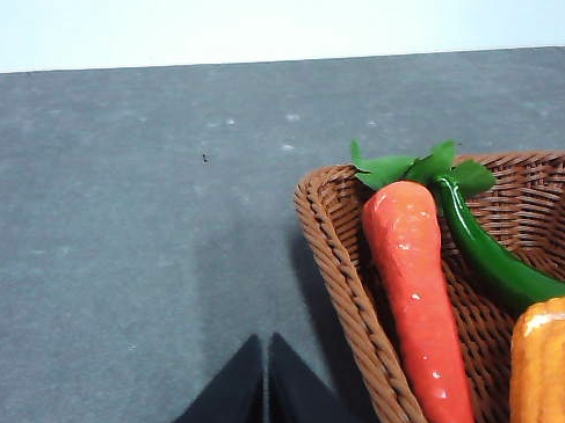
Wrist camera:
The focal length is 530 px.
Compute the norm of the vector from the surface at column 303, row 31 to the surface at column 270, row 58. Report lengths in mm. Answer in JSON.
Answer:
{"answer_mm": 56}
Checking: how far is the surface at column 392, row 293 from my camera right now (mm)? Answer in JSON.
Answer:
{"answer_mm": 256}
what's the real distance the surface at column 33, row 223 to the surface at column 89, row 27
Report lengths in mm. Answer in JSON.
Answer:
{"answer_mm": 376}
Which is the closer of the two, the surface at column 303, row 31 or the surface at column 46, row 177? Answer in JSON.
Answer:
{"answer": "surface at column 46, row 177"}
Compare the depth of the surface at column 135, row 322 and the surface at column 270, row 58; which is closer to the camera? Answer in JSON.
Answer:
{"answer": "surface at column 135, row 322"}
